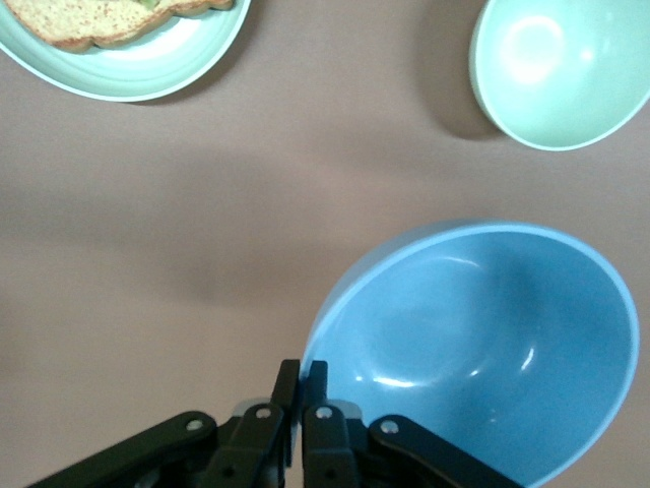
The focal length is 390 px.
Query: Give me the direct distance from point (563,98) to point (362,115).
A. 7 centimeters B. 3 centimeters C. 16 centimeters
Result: C
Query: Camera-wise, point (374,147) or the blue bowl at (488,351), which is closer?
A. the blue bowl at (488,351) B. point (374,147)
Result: A
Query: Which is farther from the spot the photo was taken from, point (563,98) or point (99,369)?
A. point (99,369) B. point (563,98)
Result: A
